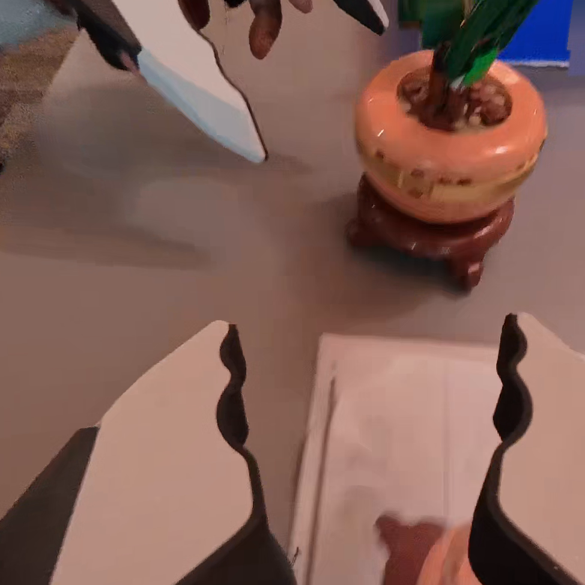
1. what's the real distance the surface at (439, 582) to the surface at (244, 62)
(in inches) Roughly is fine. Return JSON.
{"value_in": 13}
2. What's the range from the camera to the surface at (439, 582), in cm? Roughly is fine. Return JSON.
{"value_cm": 16}
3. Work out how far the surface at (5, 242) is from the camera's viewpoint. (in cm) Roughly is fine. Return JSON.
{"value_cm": 28}
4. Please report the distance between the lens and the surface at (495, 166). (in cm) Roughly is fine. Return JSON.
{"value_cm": 18}
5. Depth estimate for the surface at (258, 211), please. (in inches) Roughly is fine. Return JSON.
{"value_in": 11}
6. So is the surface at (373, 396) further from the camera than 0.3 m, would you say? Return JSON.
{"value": false}
